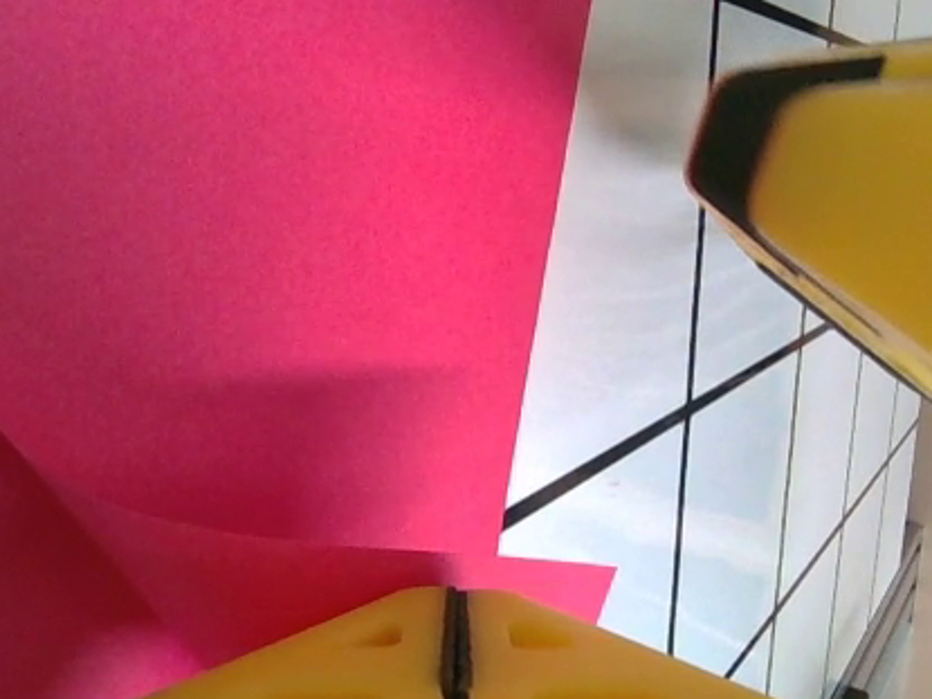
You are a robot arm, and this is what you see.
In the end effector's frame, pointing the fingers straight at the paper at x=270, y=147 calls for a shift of 2.2 centimeters to the left and 4.3 centimeters up.
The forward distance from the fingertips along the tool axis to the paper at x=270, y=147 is 3.1 centimeters.
